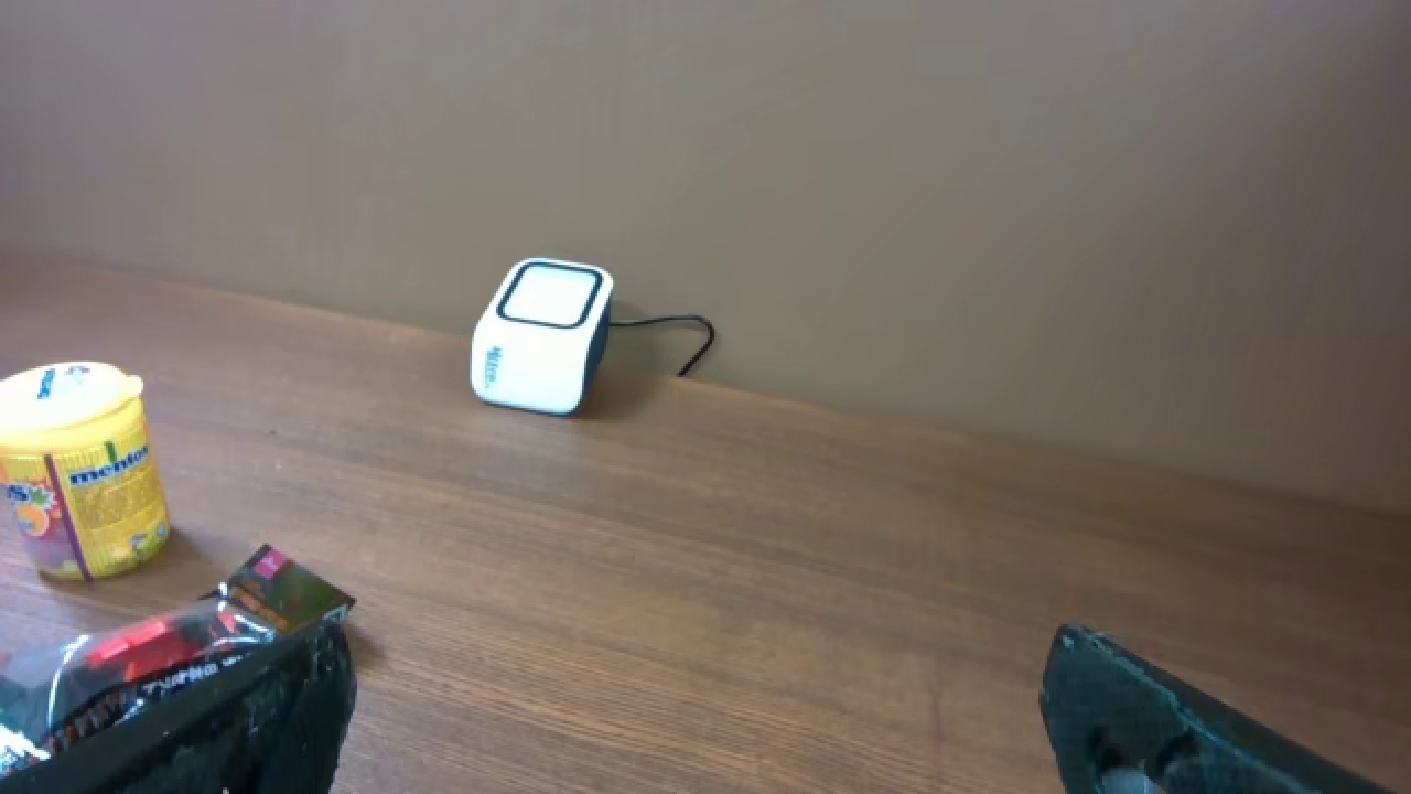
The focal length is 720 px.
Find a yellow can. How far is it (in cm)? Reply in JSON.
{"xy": [84, 495], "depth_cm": 32.3}
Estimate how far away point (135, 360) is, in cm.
55.4
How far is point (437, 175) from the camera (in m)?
0.638
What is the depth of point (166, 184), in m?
0.694
